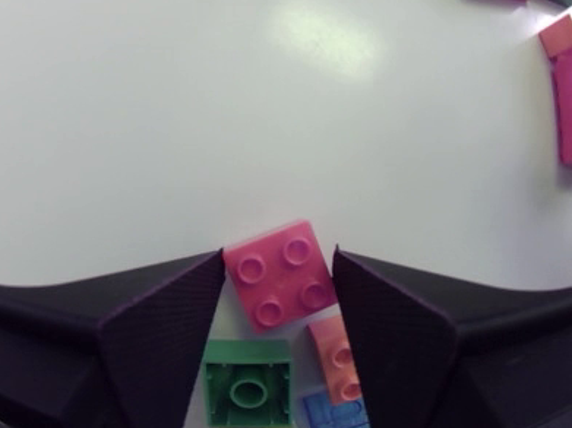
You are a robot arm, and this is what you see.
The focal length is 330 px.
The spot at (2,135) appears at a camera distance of 4.5 inches.
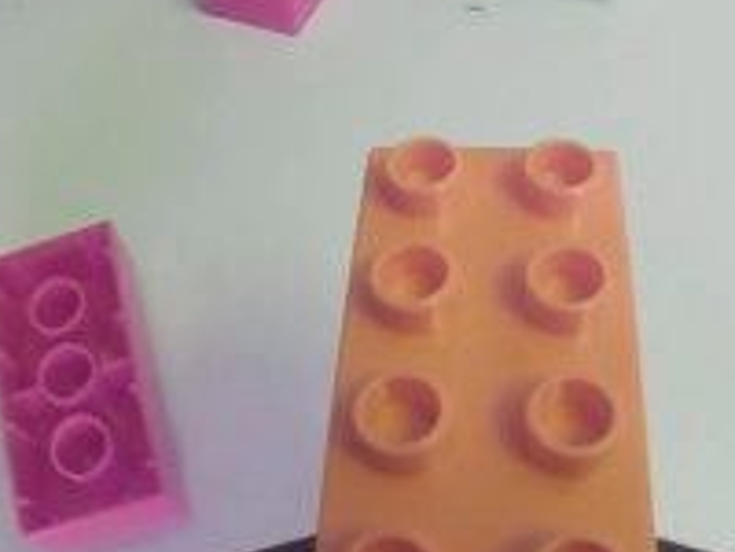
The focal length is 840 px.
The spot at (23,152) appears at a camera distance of 8.5 inches.
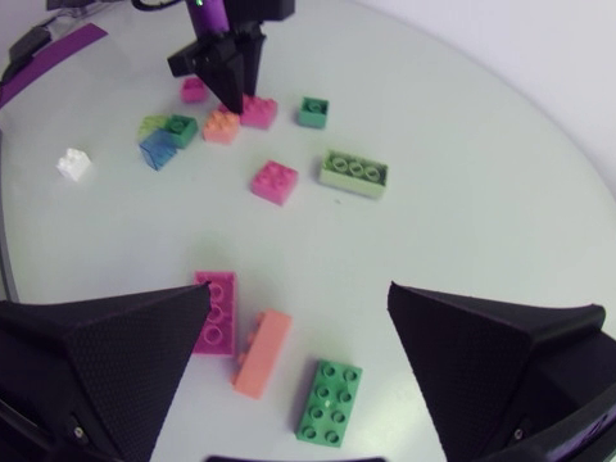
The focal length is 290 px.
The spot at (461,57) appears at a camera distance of 19.5 inches.
